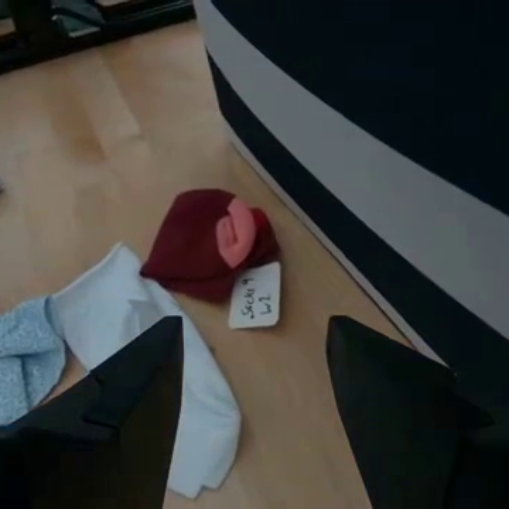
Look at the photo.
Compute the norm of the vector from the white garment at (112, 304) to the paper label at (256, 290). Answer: It comes to 10.5 centimeters.
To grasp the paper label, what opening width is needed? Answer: It measures about 3.3 centimeters.
